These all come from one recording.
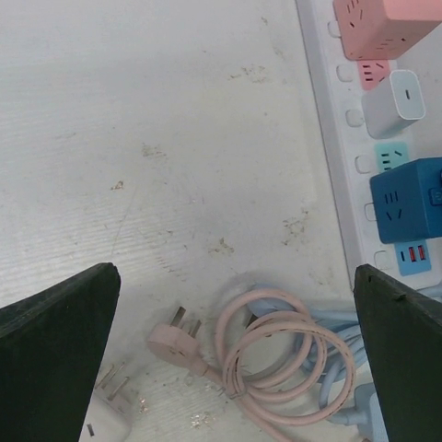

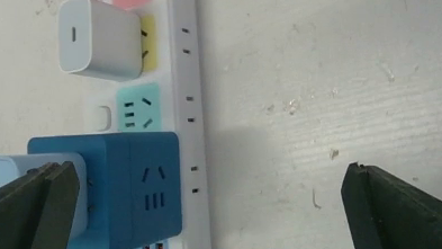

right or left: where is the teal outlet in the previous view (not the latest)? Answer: right
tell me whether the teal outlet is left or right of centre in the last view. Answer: left
